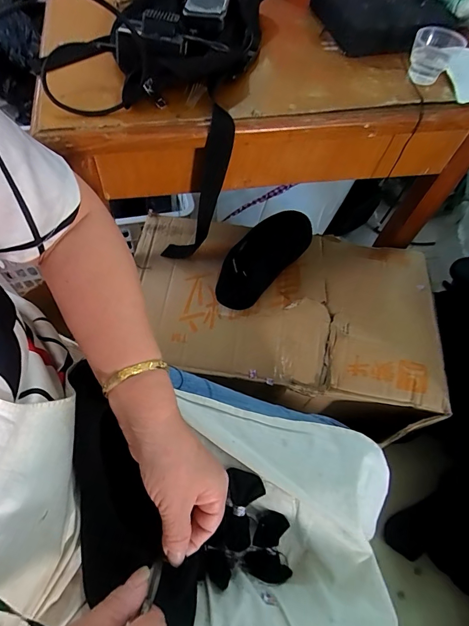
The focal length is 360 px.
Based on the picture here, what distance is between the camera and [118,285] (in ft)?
0.988

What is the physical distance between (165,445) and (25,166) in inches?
8.91

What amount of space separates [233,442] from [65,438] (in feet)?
0.549

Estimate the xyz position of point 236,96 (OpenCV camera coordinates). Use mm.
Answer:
(1, -258, 441)

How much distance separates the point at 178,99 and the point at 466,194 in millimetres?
989

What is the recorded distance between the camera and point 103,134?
39.7cm

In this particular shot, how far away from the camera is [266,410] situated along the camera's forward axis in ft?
1.382

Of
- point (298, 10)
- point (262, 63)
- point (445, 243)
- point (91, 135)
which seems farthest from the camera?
point (445, 243)

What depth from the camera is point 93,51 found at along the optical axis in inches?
16.51

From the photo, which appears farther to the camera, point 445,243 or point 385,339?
point 445,243

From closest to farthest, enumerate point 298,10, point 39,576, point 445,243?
point 39,576 < point 298,10 < point 445,243

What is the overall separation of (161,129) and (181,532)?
40.5 centimetres

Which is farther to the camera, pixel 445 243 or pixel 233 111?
pixel 445 243

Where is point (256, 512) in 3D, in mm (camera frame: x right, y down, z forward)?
(21, 212, 387)

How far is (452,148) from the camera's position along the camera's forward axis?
0.545 m

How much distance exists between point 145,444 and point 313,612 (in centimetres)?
24.1

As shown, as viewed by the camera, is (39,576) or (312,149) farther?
(312,149)

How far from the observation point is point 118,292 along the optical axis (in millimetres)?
299

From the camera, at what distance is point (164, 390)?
293 mm

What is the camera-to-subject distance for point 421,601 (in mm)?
718

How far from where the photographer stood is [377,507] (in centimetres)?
40.2

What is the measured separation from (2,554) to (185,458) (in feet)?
0.449

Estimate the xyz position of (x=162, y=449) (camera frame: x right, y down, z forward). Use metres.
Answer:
(-0.057, 0.106, 0.277)
